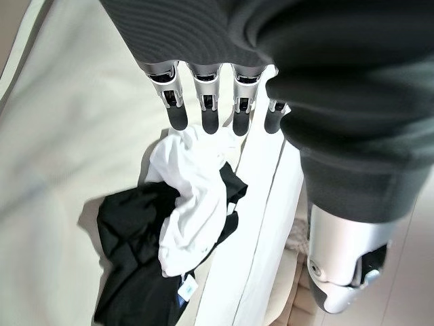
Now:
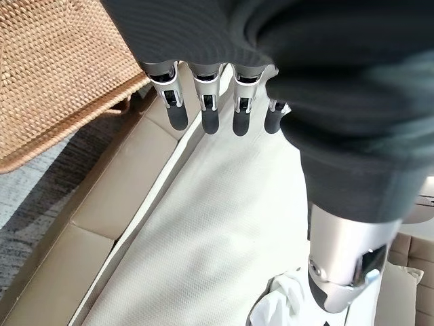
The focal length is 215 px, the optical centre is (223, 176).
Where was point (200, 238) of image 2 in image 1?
[85, 93]
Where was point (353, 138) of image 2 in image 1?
on the gripper
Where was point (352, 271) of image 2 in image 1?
on the gripper
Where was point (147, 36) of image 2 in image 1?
on the gripper
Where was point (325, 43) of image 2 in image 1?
on the gripper
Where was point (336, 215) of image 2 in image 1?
on the gripper
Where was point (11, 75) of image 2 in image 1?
out of view
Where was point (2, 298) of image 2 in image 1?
out of view
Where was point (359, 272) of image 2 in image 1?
on the gripper
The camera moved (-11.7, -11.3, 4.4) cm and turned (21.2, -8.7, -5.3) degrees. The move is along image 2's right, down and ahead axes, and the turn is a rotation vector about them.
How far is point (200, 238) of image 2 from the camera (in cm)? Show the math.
Match in image 1: (85, 93)
Lens distortion: small
With the camera's turn undone = (85, 93) rotated by (-21.2, 8.7, 5.3) degrees = (139, 170)
Shift in y = 170 - 238 = -68 px
Pixels from centre = 170 - 176 = -6 px
Depth = (focal length × move down - pixels from centre × move ahead) / shift = (215 × (-11.3) - (-6) × 4.4) / (-68) = (-2429.5 - (-26.4)) / (-68) = -2403.1 / (-68) = 35.3 cm
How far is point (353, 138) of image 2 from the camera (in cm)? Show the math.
Match in image 1: it moves with the camera, so can't triangulate
Estimated depth ≈ 5.5 cm
